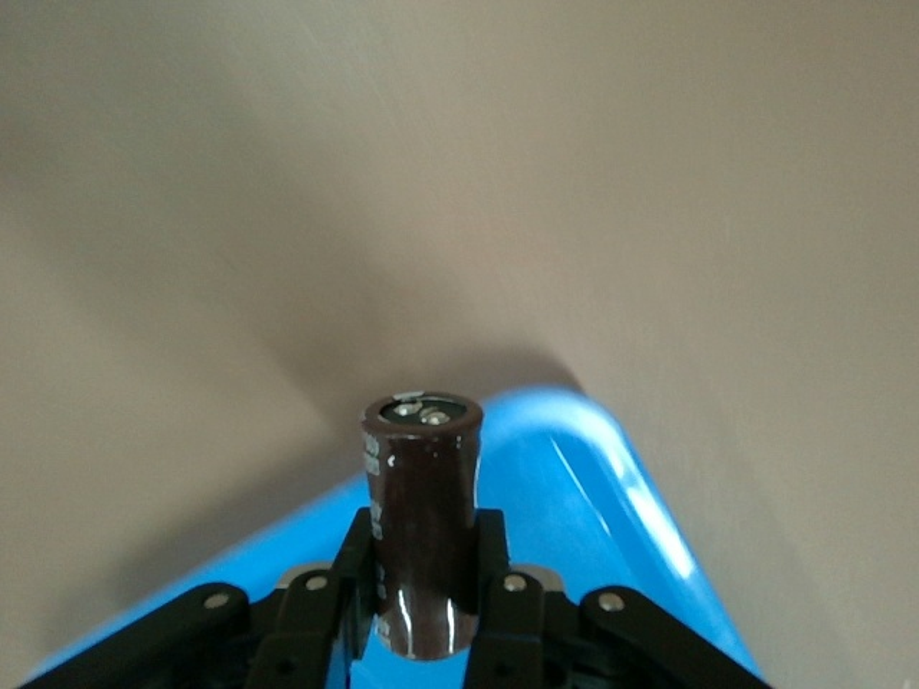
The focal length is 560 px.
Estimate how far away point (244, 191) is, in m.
0.208
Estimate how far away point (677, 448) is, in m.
0.235
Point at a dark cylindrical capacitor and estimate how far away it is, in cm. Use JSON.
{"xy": [420, 434], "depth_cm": 12.8}
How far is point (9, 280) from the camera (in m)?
0.211
